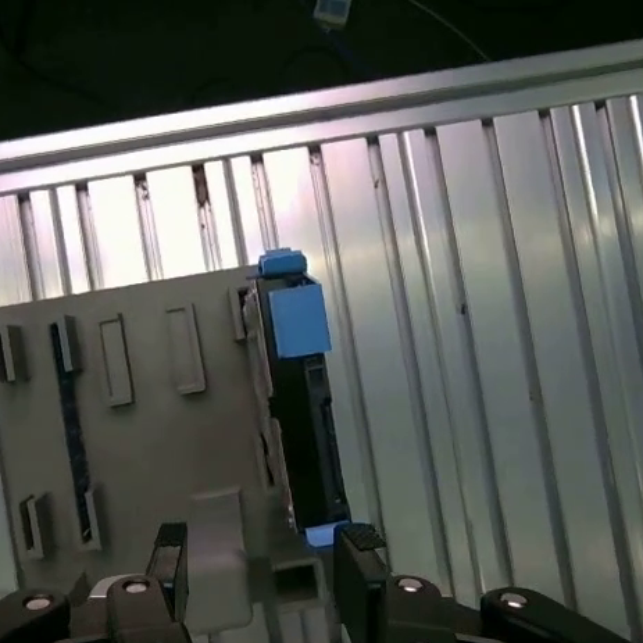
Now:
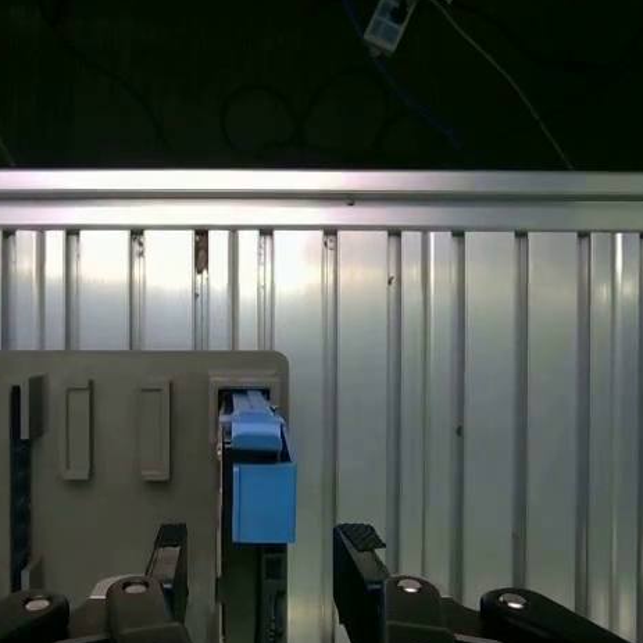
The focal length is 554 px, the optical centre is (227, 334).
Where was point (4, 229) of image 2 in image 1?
[19, 194]
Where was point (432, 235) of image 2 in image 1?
[406, 135]
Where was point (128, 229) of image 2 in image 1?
[131, 175]
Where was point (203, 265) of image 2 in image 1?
[204, 198]
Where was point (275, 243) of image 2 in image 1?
[266, 166]
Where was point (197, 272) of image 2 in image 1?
[200, 205]
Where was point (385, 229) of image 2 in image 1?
[363, 137]
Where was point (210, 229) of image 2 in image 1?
[205, 163]
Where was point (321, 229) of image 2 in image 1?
[305, 146]
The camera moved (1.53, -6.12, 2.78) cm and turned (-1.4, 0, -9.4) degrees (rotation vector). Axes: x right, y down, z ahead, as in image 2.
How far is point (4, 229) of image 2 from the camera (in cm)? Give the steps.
Same point in image 1: (19, 194)
Lens distortion: small
Corrected for the turn = (19, 194) rotated by (1.4, 0, 9.4) degrees = (44, 147)
Shift in y = 147 − 229 = -82 px
Pixels from centre = 147 − 334 = -187 px
Depth = (focal length × move down − pixels from centre × move ahead) / shift = (554 × (-6.12) − (-187) × 2.78) / (-82) = (-3390.48 − (-519.86)) / (-82) = -2870.62 / (-82) = 35.0 cm
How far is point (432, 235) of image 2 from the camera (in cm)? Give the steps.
Same point in image 1: (406, 135)
Lens distortion: small
Corrected for the turn = (406, 135) rotated by (1.4, 0, 9.4) degrees = (439, 152)
Shift in y = 152 − 235 = -83 px
Pixels from centre = 152 − 334 = -182 px
Depth = (focal length × move down − pixels from centre × move ahead) / shift = (554 × (-6.12) − (-182) × 2.78) / (-83) = (-3390.48 − (-505.96)) / (-83) = -2884.52 / (-83) = 34.8 cm
